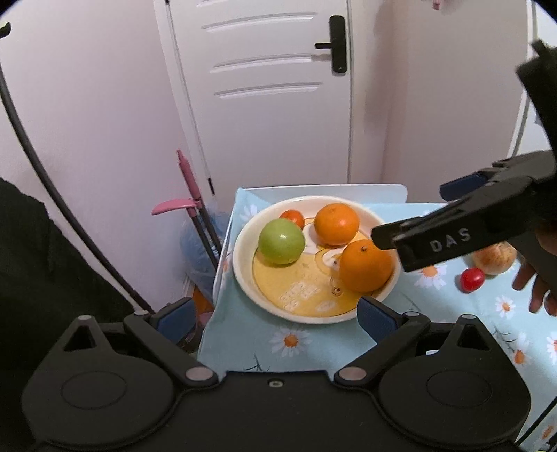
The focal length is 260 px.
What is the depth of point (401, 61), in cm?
79.1
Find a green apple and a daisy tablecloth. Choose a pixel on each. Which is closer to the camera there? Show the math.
Green apple: pixel (281, 241), depth ≈ 30.1 cm
Daisy tablecloth: pixel (306, 347), depth ≈ 25.7 cm
Depths: 25.7 < 30.1
Answer: daisy tablecloth
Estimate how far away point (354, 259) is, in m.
0.268
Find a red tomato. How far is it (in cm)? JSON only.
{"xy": [471, 278], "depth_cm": 25.9}
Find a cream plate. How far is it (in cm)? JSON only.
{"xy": [243, 278], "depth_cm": 29.0}
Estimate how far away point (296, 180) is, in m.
1.410
